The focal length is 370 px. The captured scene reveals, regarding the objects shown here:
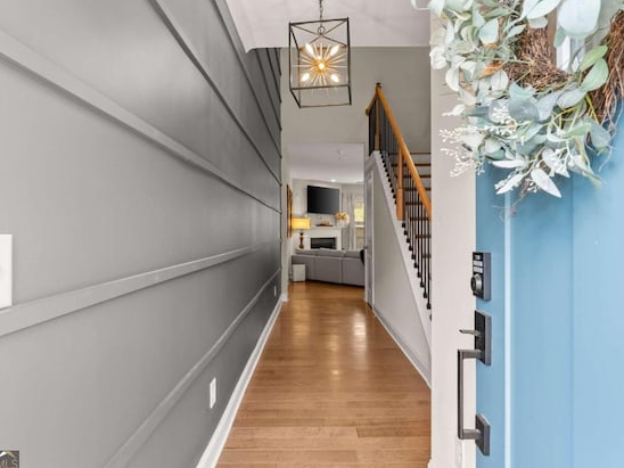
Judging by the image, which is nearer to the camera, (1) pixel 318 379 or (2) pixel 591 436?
(2) pixel 591 436

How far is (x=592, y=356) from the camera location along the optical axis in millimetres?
599

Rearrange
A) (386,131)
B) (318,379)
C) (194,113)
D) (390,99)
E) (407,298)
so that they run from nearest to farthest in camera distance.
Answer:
(194,113)
(318,379)
(407,298)
(386,131)
(390,99)

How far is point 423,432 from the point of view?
224 cm

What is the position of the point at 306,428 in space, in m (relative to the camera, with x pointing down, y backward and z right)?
(1.19, -2.29, -0.03)

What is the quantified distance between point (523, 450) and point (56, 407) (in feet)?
3.18

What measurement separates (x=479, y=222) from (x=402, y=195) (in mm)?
3189

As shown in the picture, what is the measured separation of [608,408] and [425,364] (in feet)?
8.95

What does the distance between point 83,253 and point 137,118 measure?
45 cm

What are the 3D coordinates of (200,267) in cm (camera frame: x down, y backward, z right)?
(15, -167, -50)

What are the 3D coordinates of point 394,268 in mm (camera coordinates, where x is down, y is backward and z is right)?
(383, -4213, 928)

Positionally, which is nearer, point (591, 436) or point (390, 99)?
point (591, 436)

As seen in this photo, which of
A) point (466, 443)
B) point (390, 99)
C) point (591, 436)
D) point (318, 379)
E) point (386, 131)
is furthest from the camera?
point (390, 99)

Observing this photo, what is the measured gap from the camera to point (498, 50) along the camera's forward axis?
0.64m

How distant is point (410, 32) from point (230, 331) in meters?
2.58

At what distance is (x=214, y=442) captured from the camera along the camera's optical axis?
6.44 feet

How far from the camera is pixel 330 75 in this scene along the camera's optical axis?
9.77 ft

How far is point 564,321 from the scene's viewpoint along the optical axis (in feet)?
2.20

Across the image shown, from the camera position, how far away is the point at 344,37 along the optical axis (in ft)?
10.00

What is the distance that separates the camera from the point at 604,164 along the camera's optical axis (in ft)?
1.91

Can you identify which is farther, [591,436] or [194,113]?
[194,113]

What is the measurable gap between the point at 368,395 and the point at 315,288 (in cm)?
545

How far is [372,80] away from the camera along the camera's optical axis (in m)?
6.76
